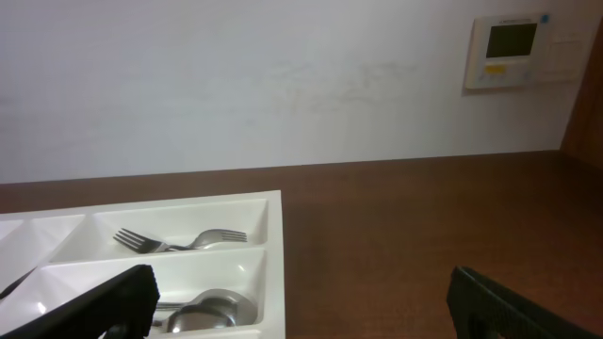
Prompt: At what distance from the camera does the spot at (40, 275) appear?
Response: 315 mm

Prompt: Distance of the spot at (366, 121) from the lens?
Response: 607 mm

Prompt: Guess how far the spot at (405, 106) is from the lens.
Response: 596 mm

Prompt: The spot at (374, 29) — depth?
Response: 535 mm

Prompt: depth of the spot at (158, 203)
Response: 429 mm

